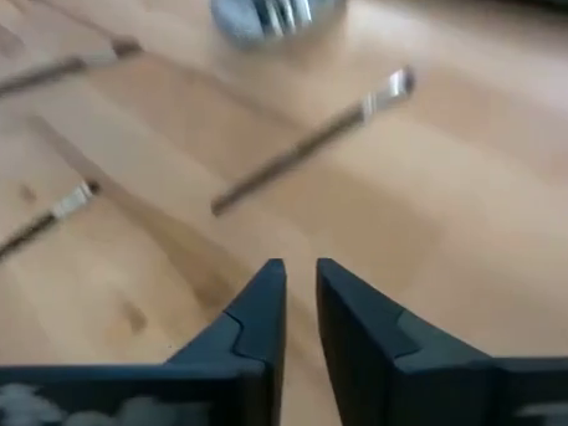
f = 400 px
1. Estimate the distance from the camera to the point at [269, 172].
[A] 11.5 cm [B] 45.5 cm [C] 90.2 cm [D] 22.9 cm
D
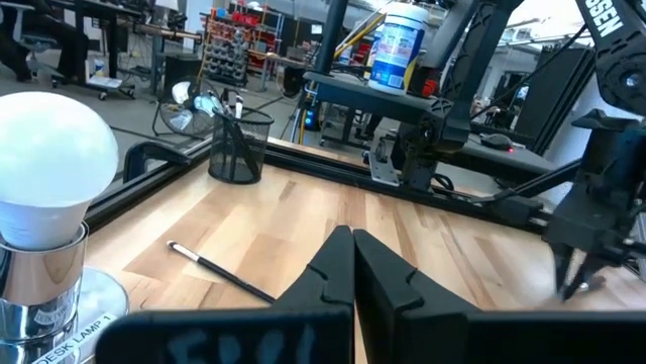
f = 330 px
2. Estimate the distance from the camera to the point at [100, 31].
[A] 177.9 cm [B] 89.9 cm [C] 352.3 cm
C
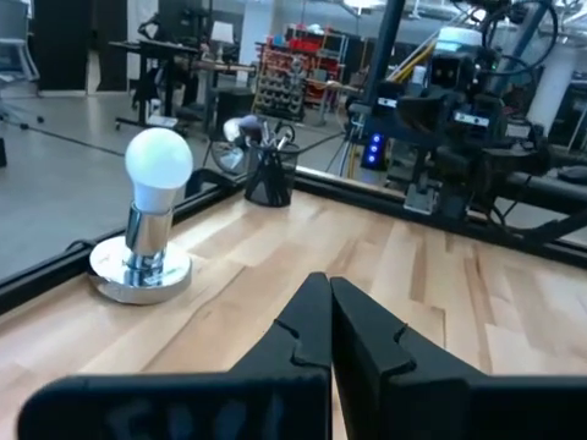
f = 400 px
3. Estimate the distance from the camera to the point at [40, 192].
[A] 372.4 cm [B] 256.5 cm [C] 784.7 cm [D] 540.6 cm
B
